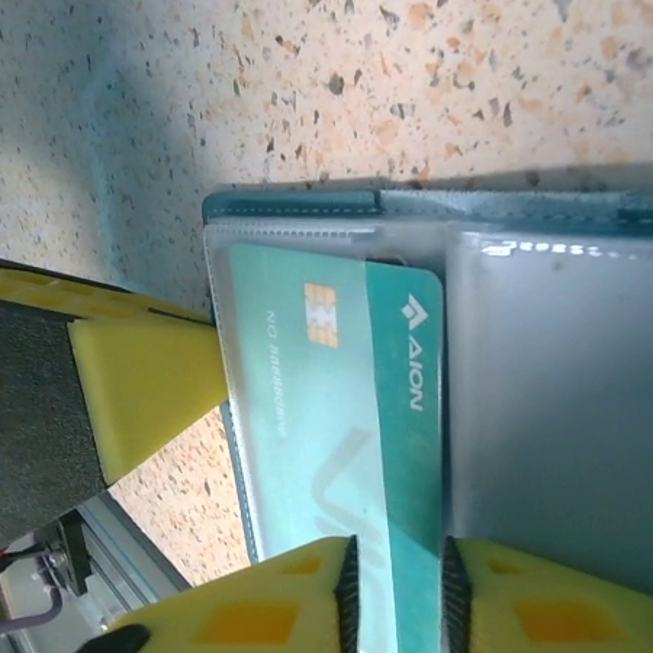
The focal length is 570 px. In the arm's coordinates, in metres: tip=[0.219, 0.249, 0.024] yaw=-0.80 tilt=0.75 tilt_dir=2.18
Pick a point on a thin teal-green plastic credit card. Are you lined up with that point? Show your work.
Thin teal-green plastic credit card: at (319, 465)
Going straight down, the gripper lands at: (429, 544)
Gap right in the image ≈ -0.029 m
Gap up in the image ≈ 0.005 m
Image right, in the arm's axes = (cos(yaw), sin(yaw)) = (cos(-0.80), sin(-0.80)) = (0.697, -0.717)
Image up, in the arm's axes = (-sin(yaw), cos(yaw)) = (0.717, 0.697)
Move = gap right * image right + gap up * image up = -0.029 * (0.697, -0.717) + 0.005 * (0.717, 0.697) = (-0.017, 0.024) m
Goal = tip + move = (0.219, 0.249) + (-0.017, 0.024) = (0.202, 0.273) m
Distance to move = sqrt((-0.017)^2 + 0.024^2) = 0.029 m
Lined up (within 0.02 m)? 0.029 >= 0.02, so no
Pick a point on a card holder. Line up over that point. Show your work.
Card holder: at (624, 420)
Going straight down, the gripper lands at: (429, 544)
Gap right in the image ≈ 0.029 m
Gap up in the image ≈ 0.033 m
Image right, in the arm's axes = (cos(yaw), sin(yaw)) = (cos(-0.80), sin(-0.80)) = (0.697, -0.717)
Image up, in the arm's axes = (-sin(yaw), cos(yaw)) = (0.717, 0.697)
Move = gap right * image right + gap up * image up = 0.029 * (0.697, -0.717) + 0.033 * (0.717, 0.697) = (0.044, 0.002) m
Goal = tip + move = (0.219, 0.249) + (0.044, 0.002) = (0.263, 0.251) m
Distance to move = sqrt(0.044^2 + 0.002^2) = 0.044 m
Lined up before the move (within 0.02 m)? 0.044 >= 0.02, so no
